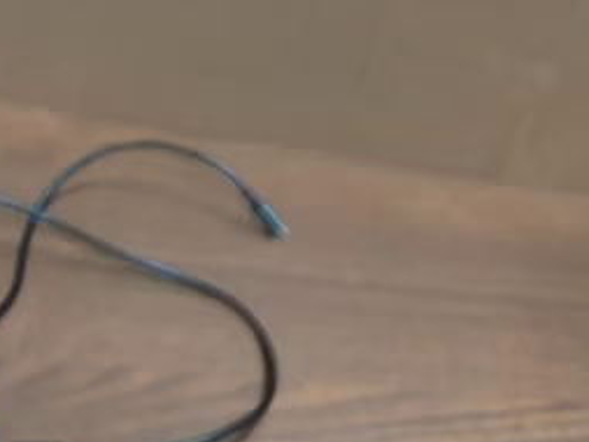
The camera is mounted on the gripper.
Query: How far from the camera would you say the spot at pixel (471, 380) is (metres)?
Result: 0.460 m
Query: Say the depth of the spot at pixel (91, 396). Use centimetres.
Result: 39.4 cm
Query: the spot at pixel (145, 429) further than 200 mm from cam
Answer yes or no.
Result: yes
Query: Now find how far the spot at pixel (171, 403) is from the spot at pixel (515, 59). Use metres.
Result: 0.385 m
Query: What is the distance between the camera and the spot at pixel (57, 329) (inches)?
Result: 16.7 in
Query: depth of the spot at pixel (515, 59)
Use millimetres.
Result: 598 mm
